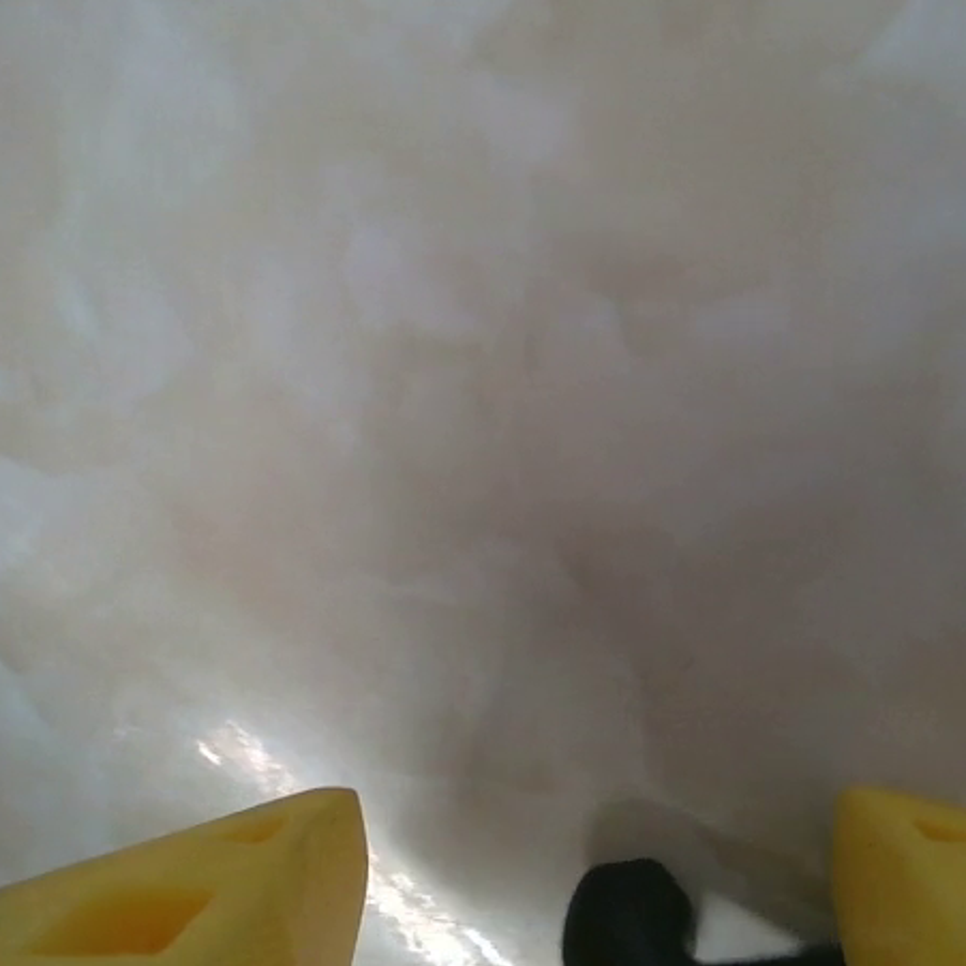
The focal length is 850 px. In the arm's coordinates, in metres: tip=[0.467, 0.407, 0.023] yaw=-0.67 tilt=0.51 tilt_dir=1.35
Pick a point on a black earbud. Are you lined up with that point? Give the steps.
Black earbud: pixel (650, 954)
Spot straight below the gripper: (610, 812)
Offset right in the picture: about 0.006 m
Offset up in the picture: about -0.012 m
Picture right, in the arm's axes = (cos(yaw), sin(yaw)) = (cos(-0.67), sin(-0.67)) = (0.784, -0.621)
Picture up, in the arm's axes = (-sin(yaw), cos(yaw)) = (0.621, 0.784)
Move = offset right * picture right + offset up * picture up = 0.006 * (0.784, -0.621) + (-0.012) * (0.621, 0.784) = (-0.003, -0.013) m
New position = tip + move = (0.467, 0.407) + (-0.003, -0.013) = (0.464, 0.394) m
Distance to move = sqrt((-0.003)^2 + (-0.013)^2) = 0.013 m
Lined up (within 0.02 m)? 0.013 < 0.02, so yes
